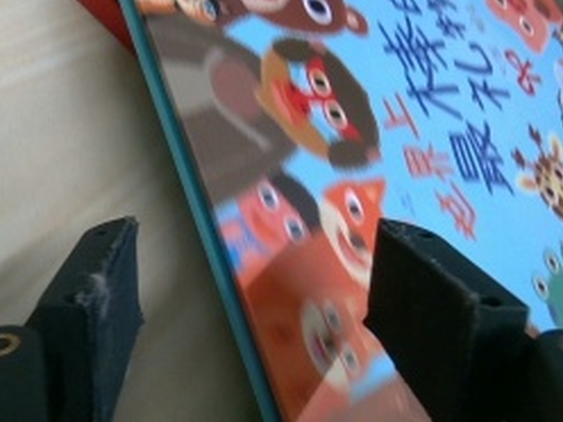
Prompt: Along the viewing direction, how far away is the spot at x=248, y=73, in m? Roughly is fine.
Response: I'd estimate 0.13 meters.

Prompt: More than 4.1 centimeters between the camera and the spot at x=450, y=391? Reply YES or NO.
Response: YES

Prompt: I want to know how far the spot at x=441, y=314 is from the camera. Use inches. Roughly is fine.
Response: The camera is 3 inches from the spot at x=441, y=314.

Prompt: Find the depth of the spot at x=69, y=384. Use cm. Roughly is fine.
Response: About 7 centimeters from the camera.

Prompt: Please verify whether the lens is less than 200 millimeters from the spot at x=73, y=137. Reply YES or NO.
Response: YES

